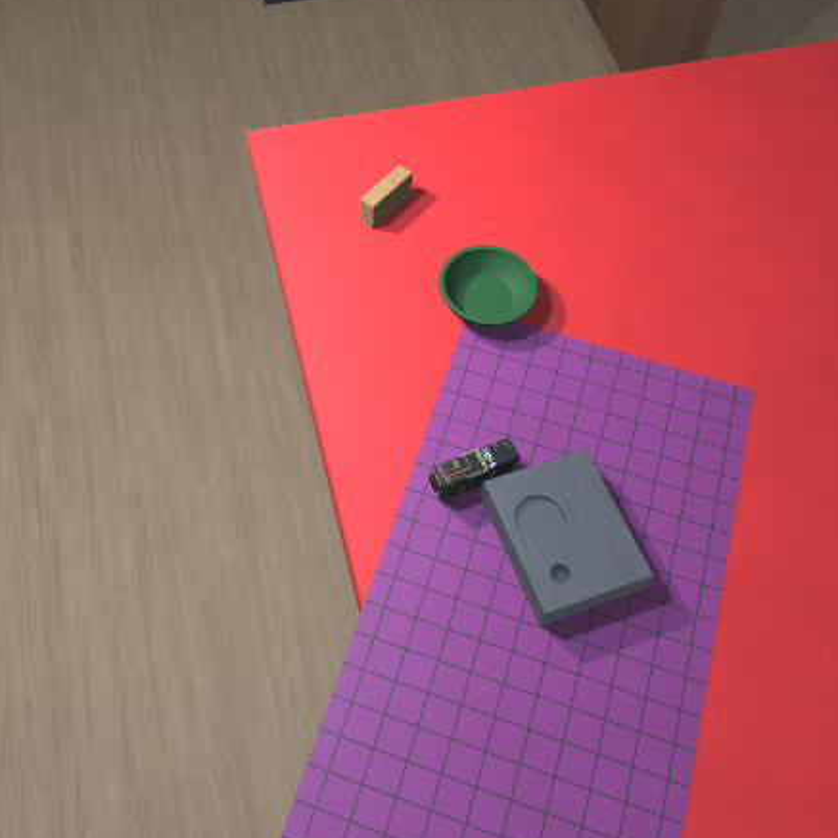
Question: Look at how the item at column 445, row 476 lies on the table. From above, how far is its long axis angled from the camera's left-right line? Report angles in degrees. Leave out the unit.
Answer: 25

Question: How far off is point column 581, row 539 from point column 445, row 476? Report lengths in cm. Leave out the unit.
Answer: 10.8

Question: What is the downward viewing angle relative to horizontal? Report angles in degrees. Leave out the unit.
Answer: 60

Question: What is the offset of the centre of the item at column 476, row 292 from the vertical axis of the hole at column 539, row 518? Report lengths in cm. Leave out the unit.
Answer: 21.6

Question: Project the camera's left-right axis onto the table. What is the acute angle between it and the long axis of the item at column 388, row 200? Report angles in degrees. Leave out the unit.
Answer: 51

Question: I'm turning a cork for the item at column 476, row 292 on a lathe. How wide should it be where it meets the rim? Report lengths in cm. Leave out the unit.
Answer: 7.4

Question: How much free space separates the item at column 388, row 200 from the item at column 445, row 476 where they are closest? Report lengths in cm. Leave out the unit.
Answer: 24.7

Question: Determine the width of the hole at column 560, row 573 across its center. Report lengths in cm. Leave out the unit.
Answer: 1.5

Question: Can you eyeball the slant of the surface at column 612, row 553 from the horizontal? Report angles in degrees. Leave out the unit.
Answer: 0

